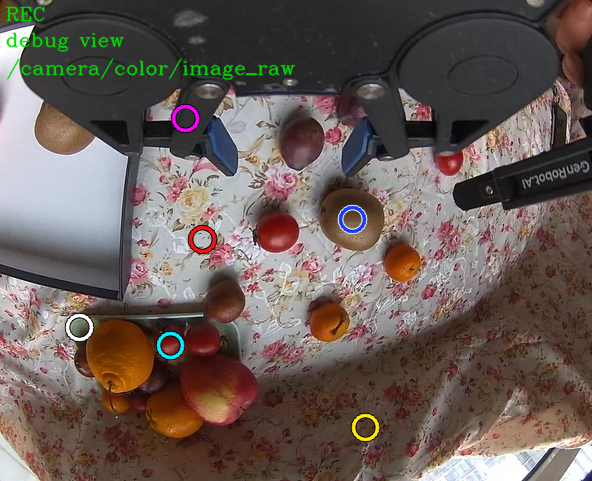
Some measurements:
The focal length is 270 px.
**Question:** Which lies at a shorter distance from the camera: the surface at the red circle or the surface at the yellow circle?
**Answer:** The surface at the red circle.

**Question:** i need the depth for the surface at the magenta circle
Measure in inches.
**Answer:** Around 2.6 inches.

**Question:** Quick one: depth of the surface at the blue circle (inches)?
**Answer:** Around 8.5 inches.

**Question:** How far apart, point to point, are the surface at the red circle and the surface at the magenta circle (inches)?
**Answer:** Around 6.7 inches.

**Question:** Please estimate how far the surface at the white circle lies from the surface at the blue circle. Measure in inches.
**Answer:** Around 11.3 inches.

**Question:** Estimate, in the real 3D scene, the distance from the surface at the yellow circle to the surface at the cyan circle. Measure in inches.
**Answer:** Around 9.5 inches.

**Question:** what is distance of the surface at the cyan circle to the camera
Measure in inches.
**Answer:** Around 8.9 inches.

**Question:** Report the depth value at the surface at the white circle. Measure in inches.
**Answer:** Around 8.5 inches.

